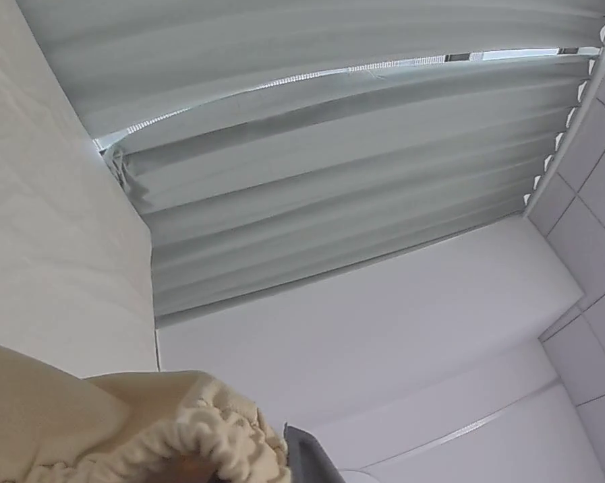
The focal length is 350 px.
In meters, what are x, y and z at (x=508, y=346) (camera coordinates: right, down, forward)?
(1.565, 0.774, 2.379)

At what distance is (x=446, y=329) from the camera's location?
212.9 cm

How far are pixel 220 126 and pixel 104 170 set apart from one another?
0.475 meters

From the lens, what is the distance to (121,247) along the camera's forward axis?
46.36 inches

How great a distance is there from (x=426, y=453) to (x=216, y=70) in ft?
8.655

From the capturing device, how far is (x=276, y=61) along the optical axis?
3.785 feet

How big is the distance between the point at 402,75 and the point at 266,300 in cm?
153.7

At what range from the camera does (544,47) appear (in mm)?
1400

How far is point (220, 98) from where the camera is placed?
1200mm

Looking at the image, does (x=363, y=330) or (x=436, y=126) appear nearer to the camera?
(x=436, y=126)

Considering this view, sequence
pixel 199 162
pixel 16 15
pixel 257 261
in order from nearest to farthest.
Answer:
pixel 16 15 < pixel 199 162 < pixel 257 261

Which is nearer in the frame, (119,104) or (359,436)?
(119,104)

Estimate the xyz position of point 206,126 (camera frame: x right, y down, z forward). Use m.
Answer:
(-0.358, -0.438, 1.260)

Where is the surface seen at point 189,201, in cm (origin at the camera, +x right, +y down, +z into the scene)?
(-50.4, -18.5, 151.4)

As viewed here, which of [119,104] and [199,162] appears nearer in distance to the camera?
[119,104]

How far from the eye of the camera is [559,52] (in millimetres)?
1501

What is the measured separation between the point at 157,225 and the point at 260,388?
3.728ft

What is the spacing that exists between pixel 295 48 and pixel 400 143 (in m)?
0.695

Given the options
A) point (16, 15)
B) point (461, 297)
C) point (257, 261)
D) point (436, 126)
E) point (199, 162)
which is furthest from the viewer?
point (461, 297)

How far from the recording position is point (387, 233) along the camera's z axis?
214.5cm

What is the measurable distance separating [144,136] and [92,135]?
7.70 inches

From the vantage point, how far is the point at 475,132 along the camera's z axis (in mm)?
1701

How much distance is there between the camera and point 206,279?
1.940 meters
